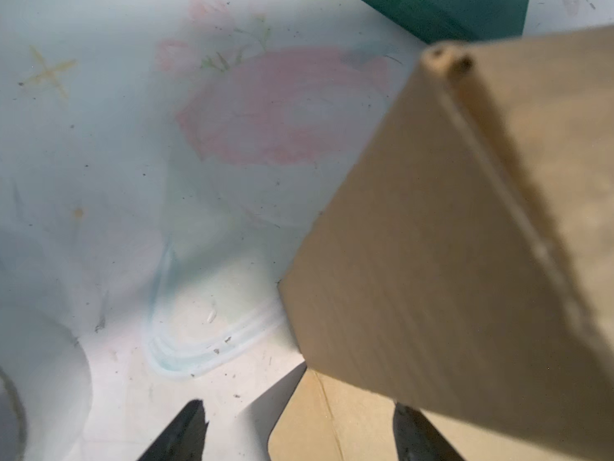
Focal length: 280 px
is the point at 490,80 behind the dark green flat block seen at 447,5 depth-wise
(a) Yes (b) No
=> b
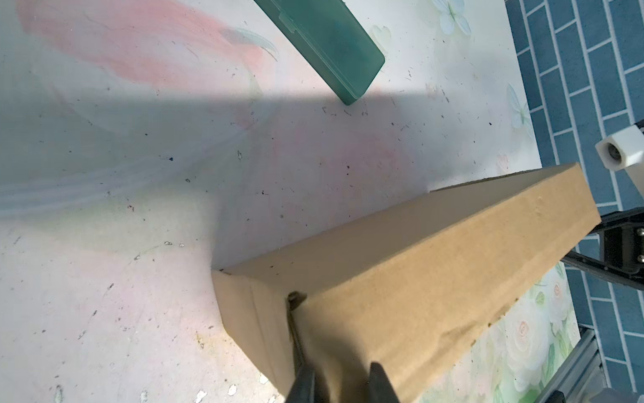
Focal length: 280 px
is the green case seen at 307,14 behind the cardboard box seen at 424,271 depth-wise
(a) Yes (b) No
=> a
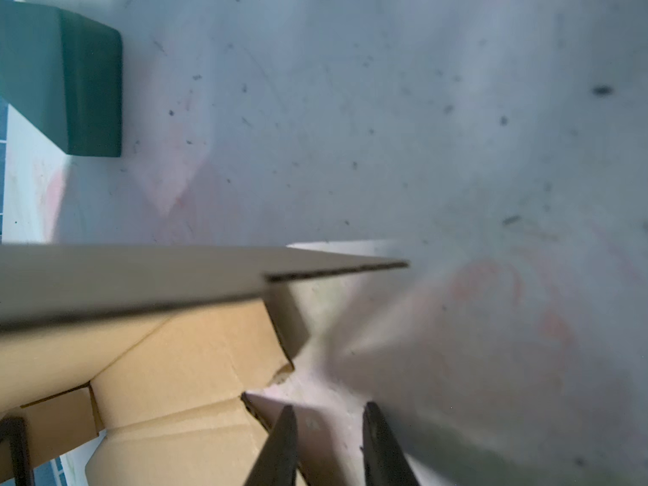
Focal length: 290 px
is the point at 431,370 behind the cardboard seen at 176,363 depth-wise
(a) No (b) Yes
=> a
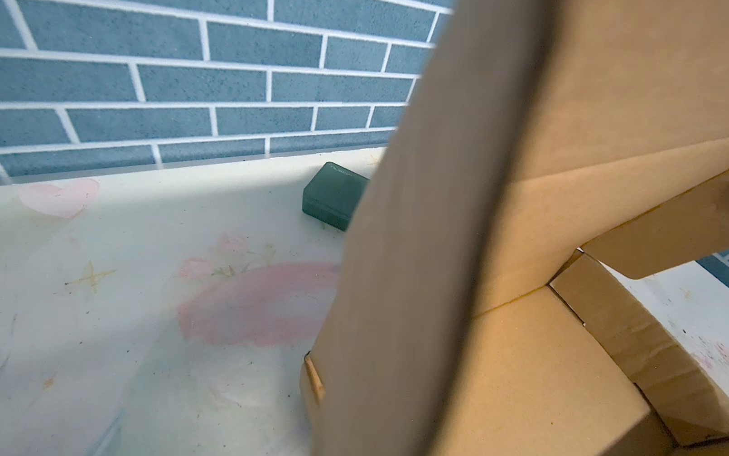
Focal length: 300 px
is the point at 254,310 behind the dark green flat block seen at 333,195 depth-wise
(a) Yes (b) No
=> b
